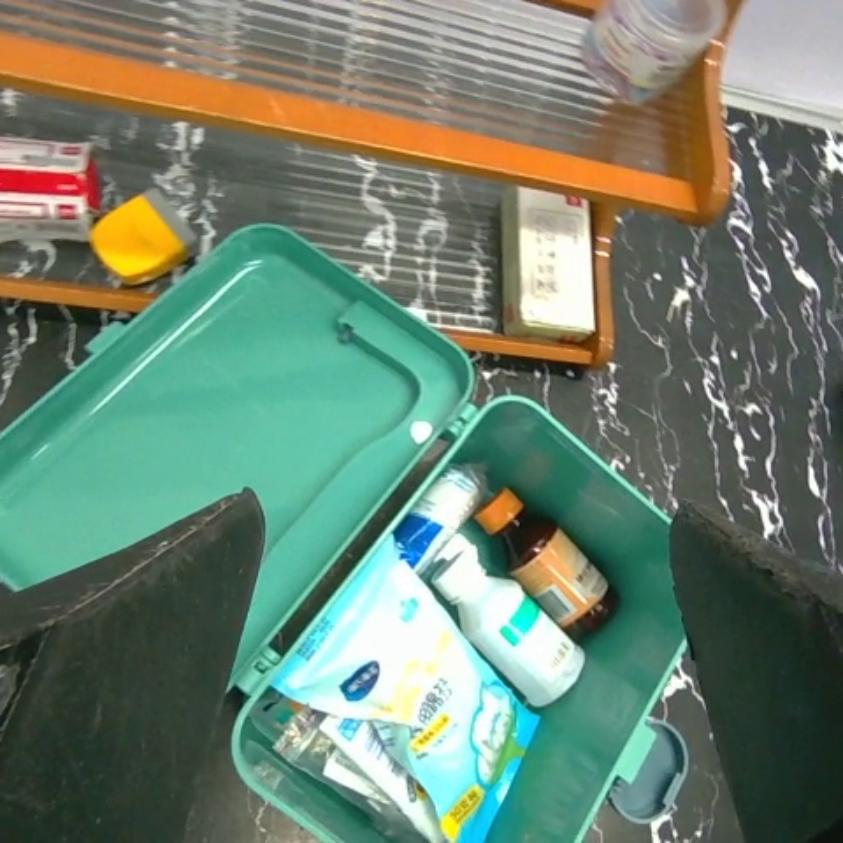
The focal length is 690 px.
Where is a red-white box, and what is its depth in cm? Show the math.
Location: (13, 188)
Edges: (21, 139), (21, 237)
Size in the image = 237 − 139 = 98 px
True size ≈ 5.8 cm
Depth = focal length × true size ÷ size in the image = 690 × 5.8 ÷ 98 = 40.8 cm
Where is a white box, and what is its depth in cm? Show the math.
Location: (547, 227)
Edges: (503, 264), (592, 264)
Size in the image = 592 − 503 = 89 px
True size ≈ 6.3 cm
Depth = focal length × true size ÷ size in the image = 690 × 6.3 ÷ 89 = 48.8 cm
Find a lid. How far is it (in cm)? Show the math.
Location: (269, 376)
Edges: (96, 353), (338, 554)
Size in the image = √((338 − 96)² + (554 − 353)²) = 315 px
True size ≈ 15.4 cm
Depth = focal length × true size ÷ size in the image = 690 × 15.4 ÷ 315 = 33.7 cm
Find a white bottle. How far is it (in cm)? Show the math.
Location: (520, 640)
Edges: (446, 564), (567, 689)
Size in the image = √((567 − 446)² + (689 − 564)²) = 174 px
True size ≈ 10.1 cm
Depth = focal length × true size ÷ size in the image = 690 × 10.1 ÷ 174 = 40.1 cm
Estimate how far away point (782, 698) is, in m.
0.09
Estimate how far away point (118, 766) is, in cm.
9.1
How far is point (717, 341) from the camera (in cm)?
56.5
